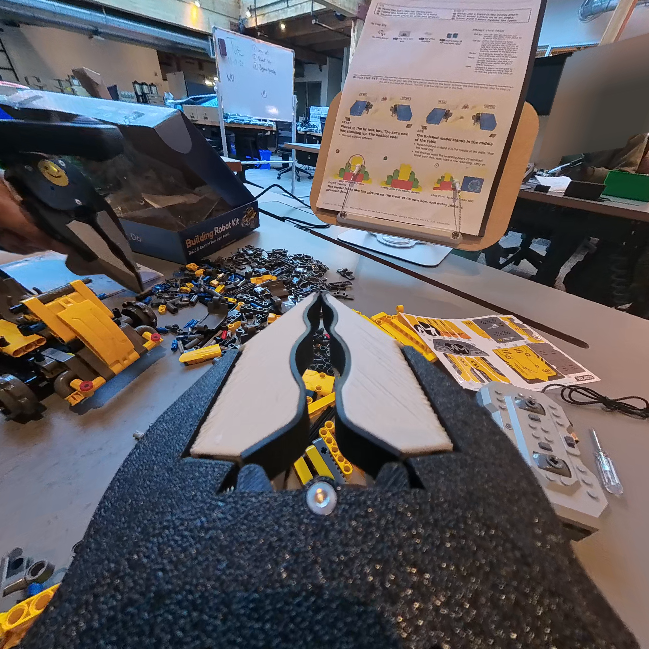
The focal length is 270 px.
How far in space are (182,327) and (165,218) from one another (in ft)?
0.743

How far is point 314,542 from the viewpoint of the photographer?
0.046 meters

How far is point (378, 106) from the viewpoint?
0.470 m

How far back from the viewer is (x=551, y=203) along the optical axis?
4.035 feet

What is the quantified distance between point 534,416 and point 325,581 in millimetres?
228

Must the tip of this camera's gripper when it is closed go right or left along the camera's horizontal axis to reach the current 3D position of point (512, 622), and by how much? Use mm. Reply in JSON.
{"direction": "right", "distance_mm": 27}

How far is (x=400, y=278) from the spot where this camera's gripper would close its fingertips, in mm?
347

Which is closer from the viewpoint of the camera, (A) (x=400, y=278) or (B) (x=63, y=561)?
(B) (x=63, y=561)

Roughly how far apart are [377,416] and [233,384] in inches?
1.69

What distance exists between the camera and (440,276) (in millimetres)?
489

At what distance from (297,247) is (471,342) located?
0.361 m

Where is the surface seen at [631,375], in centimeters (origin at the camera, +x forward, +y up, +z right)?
(31.1, -5.8, 35.0)

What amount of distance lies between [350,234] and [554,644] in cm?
64.7

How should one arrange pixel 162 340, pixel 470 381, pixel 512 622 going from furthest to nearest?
pixel 162 340, pixel 470 381, pixel 512 622

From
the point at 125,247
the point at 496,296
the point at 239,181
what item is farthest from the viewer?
the point at 239,181

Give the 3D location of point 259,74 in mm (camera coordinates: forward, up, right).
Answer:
(2711, 2489, -651)

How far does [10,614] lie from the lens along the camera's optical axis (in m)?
0.111

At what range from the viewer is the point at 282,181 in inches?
183.75

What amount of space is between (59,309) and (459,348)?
37.7cm

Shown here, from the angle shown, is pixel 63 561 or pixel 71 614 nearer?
pixel 71 614

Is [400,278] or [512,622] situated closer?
[512,622]

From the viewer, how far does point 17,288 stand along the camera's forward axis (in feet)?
0.802

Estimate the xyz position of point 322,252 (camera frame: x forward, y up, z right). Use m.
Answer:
(0.536, 0.142, -0.003)

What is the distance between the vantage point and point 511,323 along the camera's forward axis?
377 mm

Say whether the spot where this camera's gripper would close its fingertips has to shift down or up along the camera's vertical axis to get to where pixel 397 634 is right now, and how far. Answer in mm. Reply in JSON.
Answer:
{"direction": "down", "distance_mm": 56}

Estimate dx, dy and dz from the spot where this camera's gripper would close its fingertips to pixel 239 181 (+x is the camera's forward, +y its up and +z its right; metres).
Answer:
(0.357, 0.253, -0.159)

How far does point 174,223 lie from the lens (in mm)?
440
